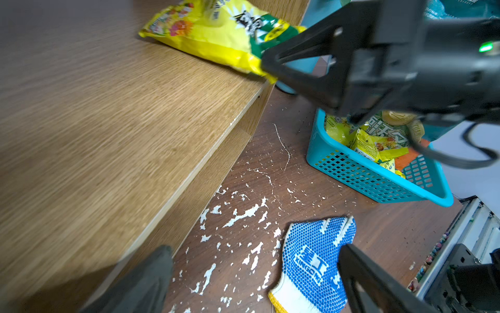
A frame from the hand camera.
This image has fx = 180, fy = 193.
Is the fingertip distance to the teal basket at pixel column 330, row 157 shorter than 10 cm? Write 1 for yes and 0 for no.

0

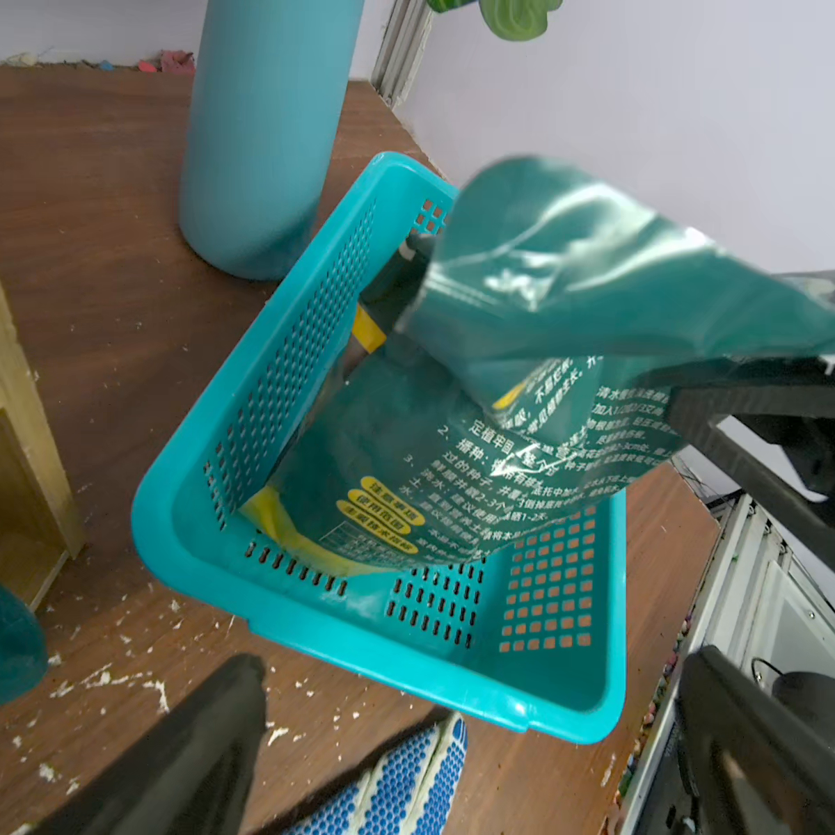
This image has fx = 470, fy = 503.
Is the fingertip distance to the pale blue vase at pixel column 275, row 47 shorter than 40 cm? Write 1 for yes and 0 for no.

1

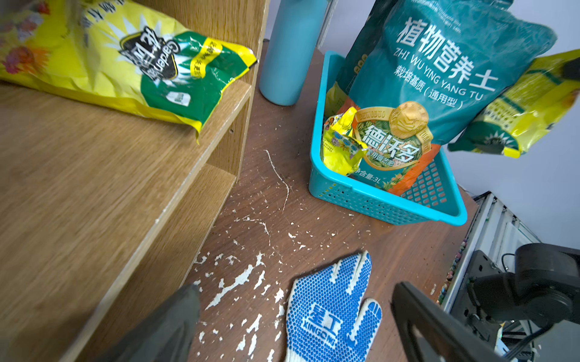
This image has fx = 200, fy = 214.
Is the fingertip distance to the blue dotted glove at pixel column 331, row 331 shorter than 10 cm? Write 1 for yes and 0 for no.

0

